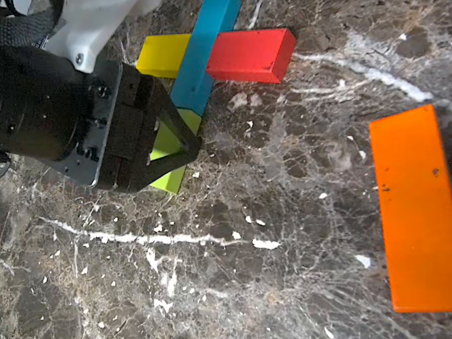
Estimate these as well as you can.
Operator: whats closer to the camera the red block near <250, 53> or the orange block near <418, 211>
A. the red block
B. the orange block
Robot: B
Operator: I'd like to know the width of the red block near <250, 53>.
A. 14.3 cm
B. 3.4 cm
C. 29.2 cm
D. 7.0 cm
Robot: B
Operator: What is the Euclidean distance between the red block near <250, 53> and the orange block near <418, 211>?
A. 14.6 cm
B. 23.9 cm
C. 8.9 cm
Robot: A
